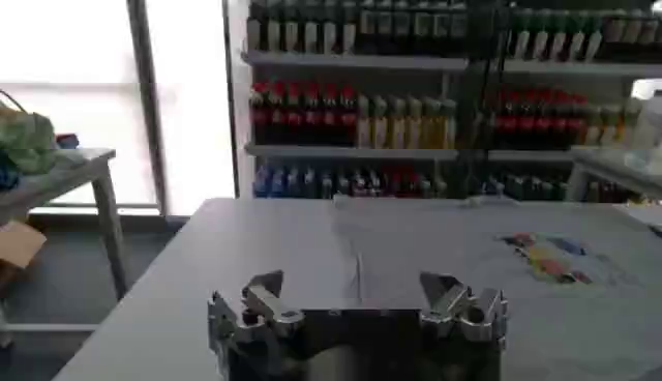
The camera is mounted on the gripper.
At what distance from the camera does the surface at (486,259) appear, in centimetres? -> About 50.4 cm.
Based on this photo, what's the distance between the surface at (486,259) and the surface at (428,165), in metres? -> About 1.208 m.
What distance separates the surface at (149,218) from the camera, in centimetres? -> About 216.8 cm.
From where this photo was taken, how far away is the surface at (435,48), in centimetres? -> About 136.4 cm.
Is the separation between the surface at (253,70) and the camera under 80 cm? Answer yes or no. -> No.
